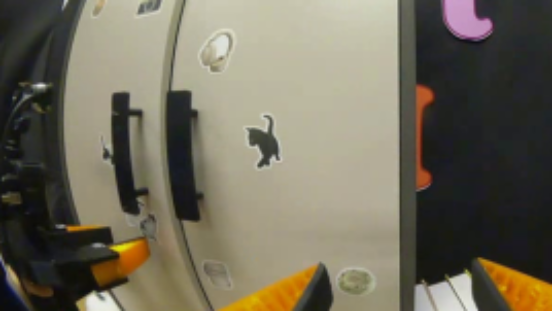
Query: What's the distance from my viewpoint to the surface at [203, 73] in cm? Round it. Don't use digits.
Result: thirty-one centimetres
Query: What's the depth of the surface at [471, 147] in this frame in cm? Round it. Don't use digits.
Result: sixty-five centimetres
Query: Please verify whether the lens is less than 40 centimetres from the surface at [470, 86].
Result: no
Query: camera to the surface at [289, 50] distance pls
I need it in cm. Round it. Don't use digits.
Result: twenty-eight centimetres
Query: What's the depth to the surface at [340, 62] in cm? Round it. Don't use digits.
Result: twenty-seven centimetres
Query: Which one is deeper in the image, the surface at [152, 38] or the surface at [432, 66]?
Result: the surface at [432, 66]
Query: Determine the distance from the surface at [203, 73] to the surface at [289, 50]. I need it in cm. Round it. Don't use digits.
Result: ten centimetres
